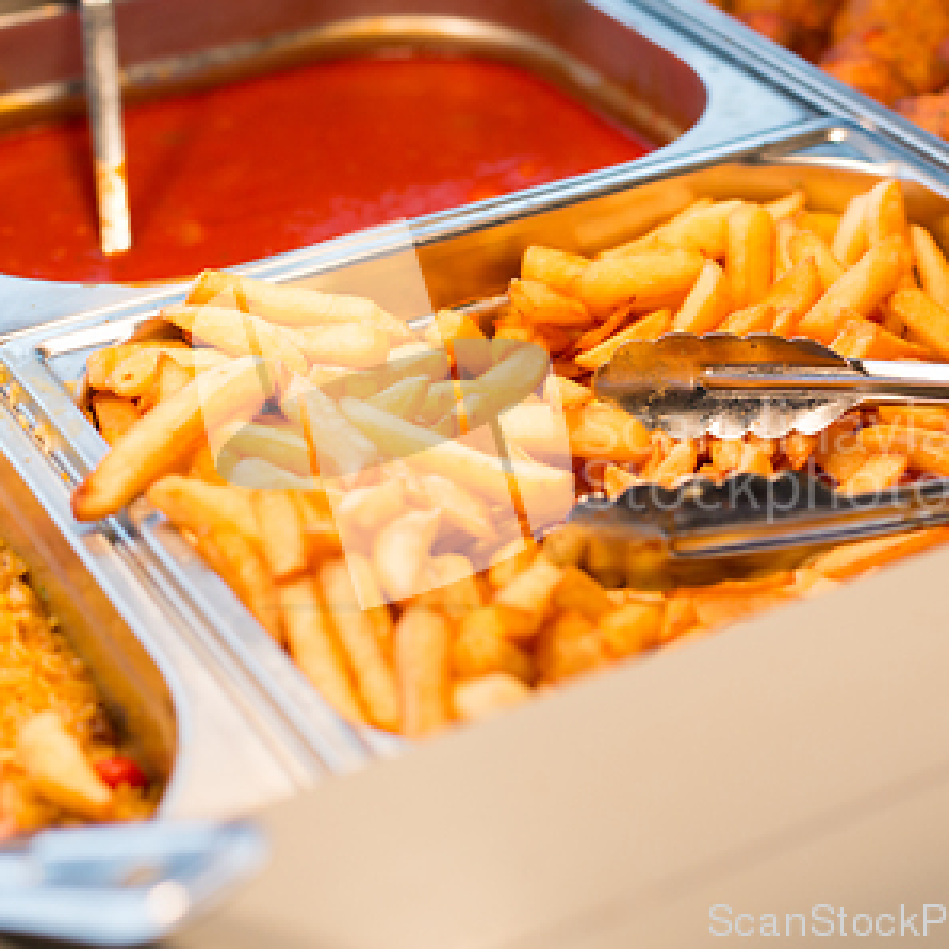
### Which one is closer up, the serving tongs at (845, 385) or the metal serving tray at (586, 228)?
Of the serving tongs at (845, 385) and the metal serving tray at (586, 228), the lower depth value goes to the serving tongs.

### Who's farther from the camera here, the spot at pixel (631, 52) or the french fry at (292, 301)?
When the spot at pixel (631, 52) and the french fry at (292, 301) are compared by camera distance, the farther is the spot at pixel (631, 52).

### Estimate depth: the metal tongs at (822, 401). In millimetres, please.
Seen from the camera, the metal tongs at (822, 401) lies at a depth of 478 millimeters.

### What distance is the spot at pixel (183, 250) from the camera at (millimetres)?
The estimated depth of the spot at pixel (183, 250) from the camera is 627 millimeters.

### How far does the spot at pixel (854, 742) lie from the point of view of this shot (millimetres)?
Measured from the camera, the spot at pixel (854, 742) is 368 millimeters away.

